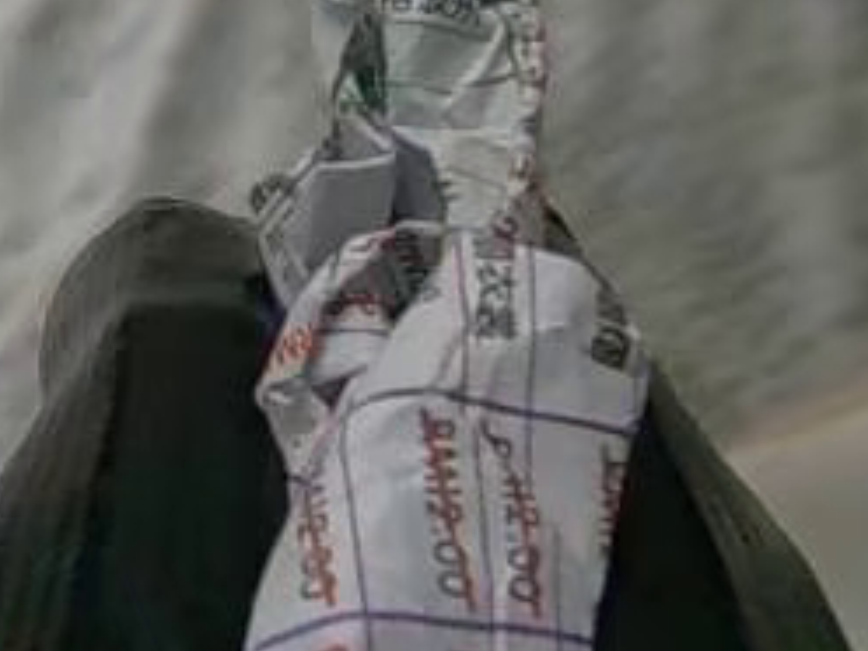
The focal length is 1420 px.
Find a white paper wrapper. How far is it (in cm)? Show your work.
Pixel: (456, 372)
Opposite edges: (267, 368), (638, 416)
Size in the image = √((638 - 267)² + (416 - 368)²) = 374 px
Real size ≈ 1.7 cm
Distance from the camera = focal length · real size / size in the image = 1420 · 1.7 / 374 = 6.5 cm
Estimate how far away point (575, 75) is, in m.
0.28
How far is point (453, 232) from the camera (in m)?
0.07
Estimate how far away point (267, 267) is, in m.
0.07
